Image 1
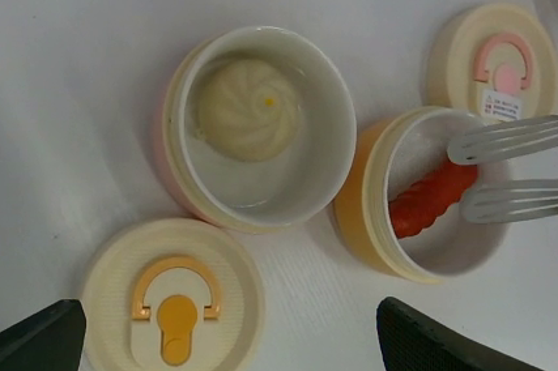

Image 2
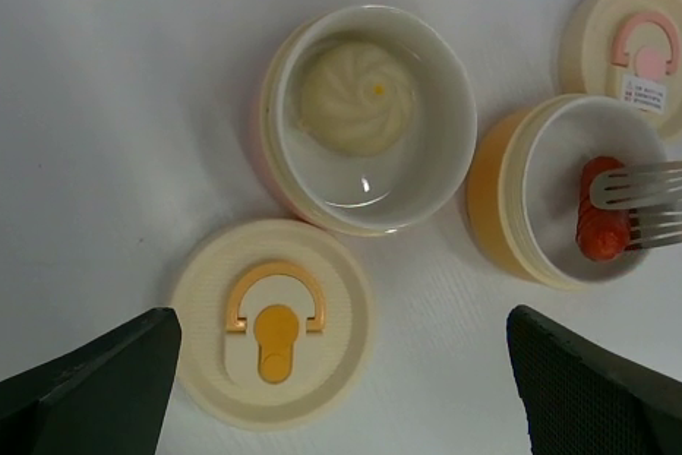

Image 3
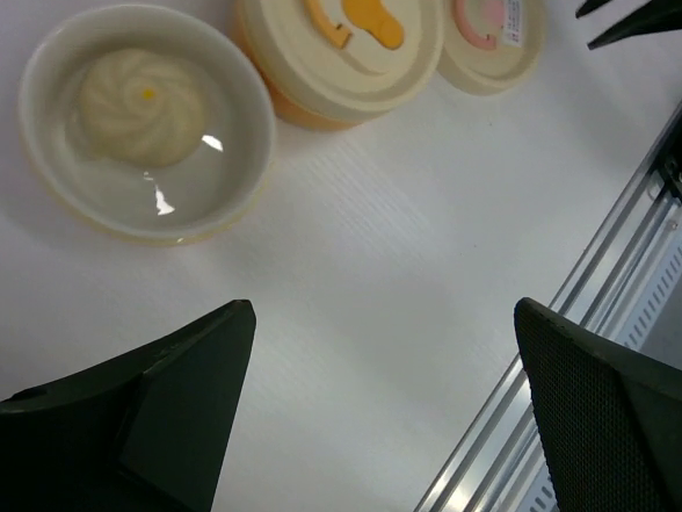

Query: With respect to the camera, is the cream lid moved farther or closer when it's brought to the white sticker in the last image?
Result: farther
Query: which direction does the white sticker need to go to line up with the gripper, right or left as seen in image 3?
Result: left
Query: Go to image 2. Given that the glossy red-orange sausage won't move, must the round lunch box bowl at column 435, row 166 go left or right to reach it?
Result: right
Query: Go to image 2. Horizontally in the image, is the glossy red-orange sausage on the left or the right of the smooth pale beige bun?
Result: right
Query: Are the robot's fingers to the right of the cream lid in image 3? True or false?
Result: true
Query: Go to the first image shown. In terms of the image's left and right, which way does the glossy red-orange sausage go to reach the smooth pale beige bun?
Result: left
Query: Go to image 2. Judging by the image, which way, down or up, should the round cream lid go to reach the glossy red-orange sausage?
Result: up
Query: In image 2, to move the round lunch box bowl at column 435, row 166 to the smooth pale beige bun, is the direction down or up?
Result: up
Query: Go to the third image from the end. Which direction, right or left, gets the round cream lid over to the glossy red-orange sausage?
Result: right
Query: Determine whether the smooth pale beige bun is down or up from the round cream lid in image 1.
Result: up
